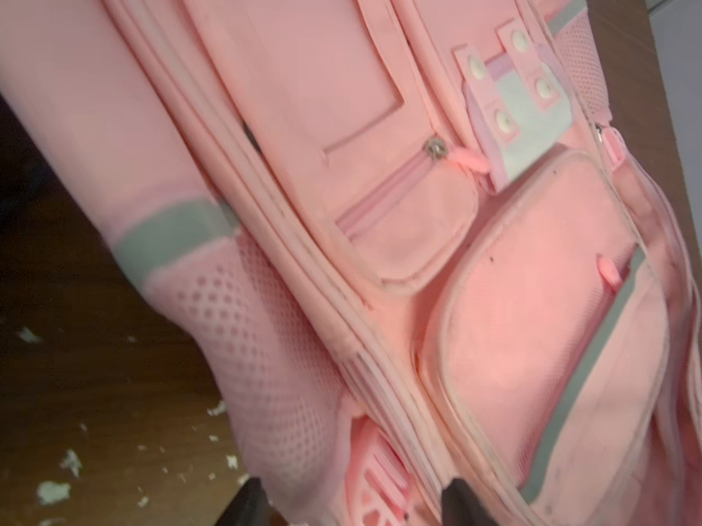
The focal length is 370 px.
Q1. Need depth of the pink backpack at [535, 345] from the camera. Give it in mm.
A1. It's roughly 177 mm from the lens.

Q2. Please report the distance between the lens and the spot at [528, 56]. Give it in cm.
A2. It's 22 cm away.

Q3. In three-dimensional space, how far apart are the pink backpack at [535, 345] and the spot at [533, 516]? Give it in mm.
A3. I'd say 68 mm.

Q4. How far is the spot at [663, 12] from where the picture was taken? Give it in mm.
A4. 536 mm from the camera.

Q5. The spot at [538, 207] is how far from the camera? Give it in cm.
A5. About 19 cm from the camera.

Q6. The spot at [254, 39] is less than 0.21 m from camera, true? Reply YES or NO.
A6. YES

